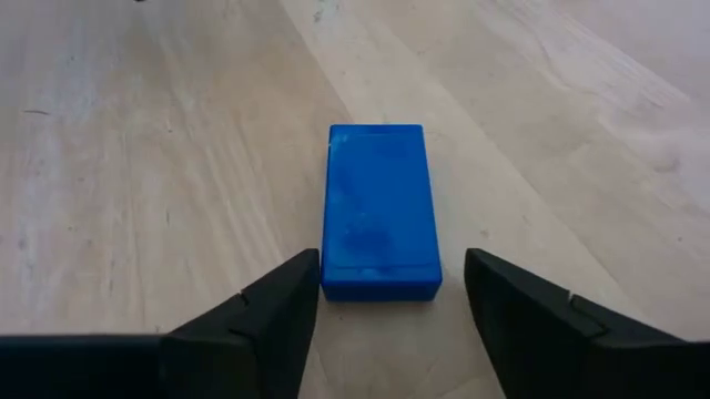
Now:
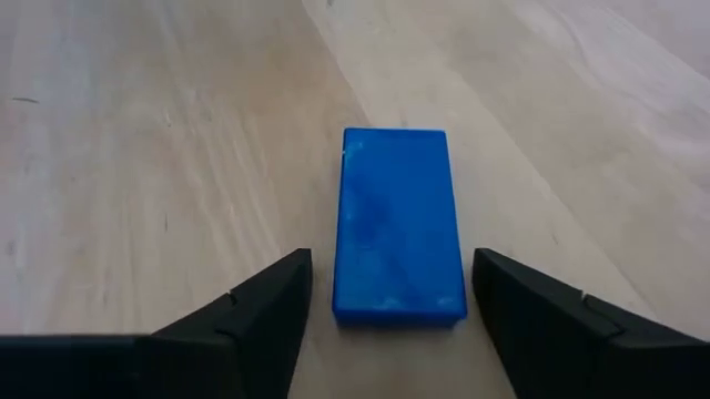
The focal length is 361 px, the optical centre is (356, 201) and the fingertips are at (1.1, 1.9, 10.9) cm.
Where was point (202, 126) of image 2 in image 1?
[200, 131]
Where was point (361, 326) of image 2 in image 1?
[349, 301]
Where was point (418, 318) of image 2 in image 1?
[400, 288]
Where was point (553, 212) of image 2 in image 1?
[525, 198]
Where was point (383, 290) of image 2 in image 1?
[366, 263]
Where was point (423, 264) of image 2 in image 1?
[402, 240]
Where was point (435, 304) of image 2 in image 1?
[413, 273]
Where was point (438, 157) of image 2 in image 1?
[416, 150]
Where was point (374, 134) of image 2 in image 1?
[357, 130]
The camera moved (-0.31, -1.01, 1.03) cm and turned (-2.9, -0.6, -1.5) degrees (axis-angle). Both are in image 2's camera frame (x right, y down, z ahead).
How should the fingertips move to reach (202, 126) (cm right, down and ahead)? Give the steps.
Same point in image 1: (200, 131)
Lens distortion: small
Corrected for the turn = (200, 131) rotated by (2.9, 0.6, 1.5) degrees = (205, 108)
Disparity in y = 108 - 126 = -18 px
Pixels from centre = 108 - 201 = -93 px
Depth = (focal length * move down - pixels from centre * move ahead) / disparity = (361 * (-1.01) - (-93) * 1.03) / (-18) = (-364.61 - (-95.79)) / (-18) = -268.82 / (-18) = 14.9 cm
Right of the camera = (x - centre x) * depth / focal length = (202 - 356) * 14.9 / 361 = -6.4 cm
Down from the camera = (y - centre y) * depth / focal length = (126 - 201) * 14.9 / 361 = -3.1 cm
Offset = (right, down, depth) - fingertips = (-6.4, -3.1, 14.9) - (1.1, 1.9, 10.9) = (-7.5, -5.0, 4.0) cm
Between the fingers? no
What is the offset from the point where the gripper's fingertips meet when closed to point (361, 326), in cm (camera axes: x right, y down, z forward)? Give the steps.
Same point in image 1: (349, 301)
Lens distortion: small
Corrected for the turn = (349, 301) rotated by (2.9, 0.6, 1.5) degrees = (351, 281)
Disparity in y = 281 - 326 = -45 px
Pixels from centre = 281 - 201 = 80 px
Depth = (focal length * move down - pixels from centre * move ahead) / disparity = (361 * (-1.01) - 80 * 1.03) / (-45) = (-364.61 - 82.4) / (-45) = -447.01 / (-45) = 9.9 cm
Right of the camera = (x - centre x) * depth / focal length = (361 - 356) * 9.9 / 361 = 0.1 cm
Down from the camera = (y - centre y) * depth / focal length = (326 - 201) * 9.9 / 361 = 3.4 cm
Offset = (right, down, depth) - fingertips = (0.1, 3.4, 9.9) - (1.1, 1.9, 10.9) = (-1.0, 1.5, -1.0) cm
Between the fingers? maybe
